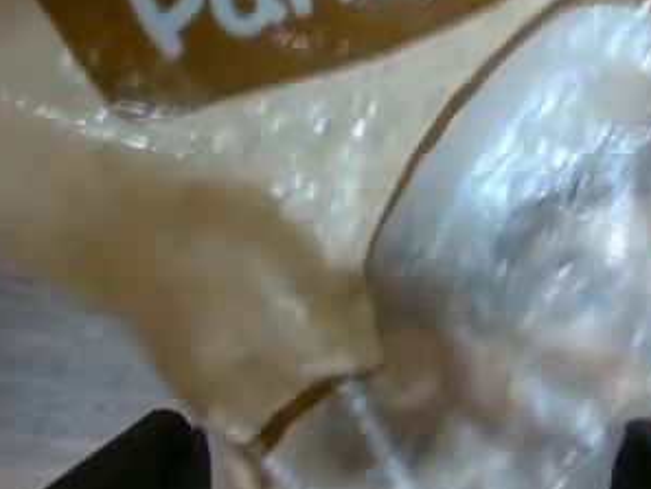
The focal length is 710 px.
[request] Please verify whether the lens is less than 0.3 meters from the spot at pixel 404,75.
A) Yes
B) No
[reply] A)
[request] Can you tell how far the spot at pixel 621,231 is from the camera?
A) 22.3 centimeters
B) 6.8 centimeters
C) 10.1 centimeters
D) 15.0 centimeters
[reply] D)
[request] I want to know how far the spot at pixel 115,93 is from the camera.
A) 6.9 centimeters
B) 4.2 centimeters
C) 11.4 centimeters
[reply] C)
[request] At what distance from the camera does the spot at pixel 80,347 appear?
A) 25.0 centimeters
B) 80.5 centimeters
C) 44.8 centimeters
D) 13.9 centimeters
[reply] D)
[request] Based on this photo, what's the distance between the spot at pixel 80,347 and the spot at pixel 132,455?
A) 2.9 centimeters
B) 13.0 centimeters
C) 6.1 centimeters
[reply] C)
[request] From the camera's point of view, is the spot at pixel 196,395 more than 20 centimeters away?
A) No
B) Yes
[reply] A)
